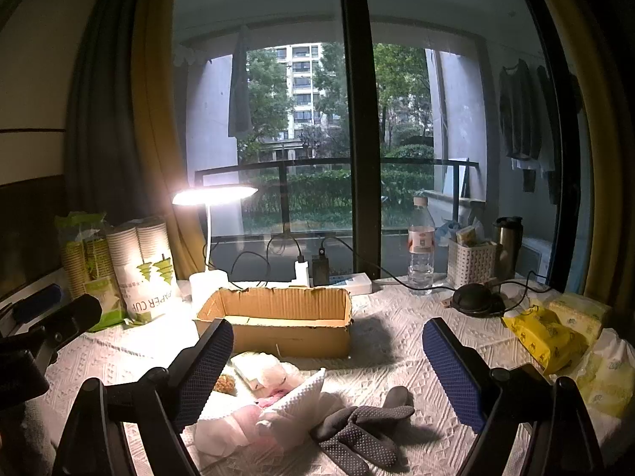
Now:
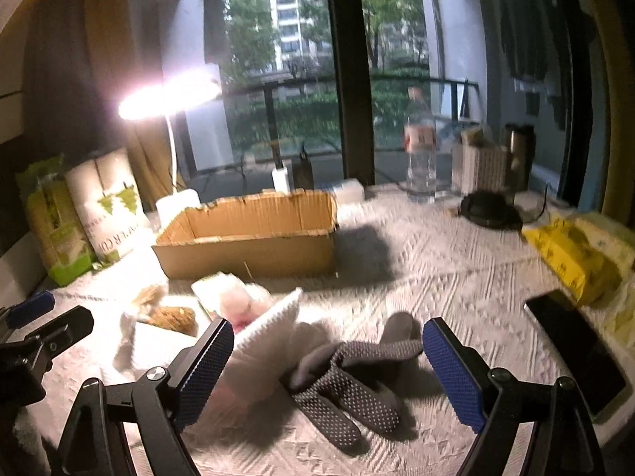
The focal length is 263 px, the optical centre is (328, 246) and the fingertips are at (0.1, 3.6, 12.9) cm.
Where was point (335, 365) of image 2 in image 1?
[351, 422]
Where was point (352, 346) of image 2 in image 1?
[363, 409]
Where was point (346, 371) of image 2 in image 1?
[359, 426]
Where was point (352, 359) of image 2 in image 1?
[363, 418]
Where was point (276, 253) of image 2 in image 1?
[302, 339]
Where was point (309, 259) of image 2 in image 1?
[329, 345]
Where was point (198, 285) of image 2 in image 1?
[238, 359]
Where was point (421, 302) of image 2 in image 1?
[414, 380]
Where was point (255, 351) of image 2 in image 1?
[293, 411]
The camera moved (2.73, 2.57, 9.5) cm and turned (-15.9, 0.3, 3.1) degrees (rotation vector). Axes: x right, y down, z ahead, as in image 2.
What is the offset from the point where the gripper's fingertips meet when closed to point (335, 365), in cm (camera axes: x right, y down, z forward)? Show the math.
In image 1: (351, 422)
Lens distortion: too large to triangulate
Depth by eye ≈ 19.1 cm
Right of the camera ≈ 0.6 cm
Down from the camera ≈ 9.3 cm
Offset = (right, down, depth) - fingertips = (0.6, 9.3, 19.1) - (0.1, 3.6, 12.9) = (0.5, 5.7, 6.2) cm
Between the fingers? no
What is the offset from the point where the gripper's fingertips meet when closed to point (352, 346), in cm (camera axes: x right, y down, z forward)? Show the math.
In image 1: (363, 409)
Lens distortion: too large to triangulate
Depth by eye ≈ 20.0 cm
Right of the camera ≈ 2.0 cm
Down from the camera ≈ 8.1 cm
Offset = (right, down, depth) - fingertips = (2.0, 8.1, 20.0) - (0.1, 3.6, 12.9) = (1.9, 4.5, 7.1) cm
Between the fingers? no
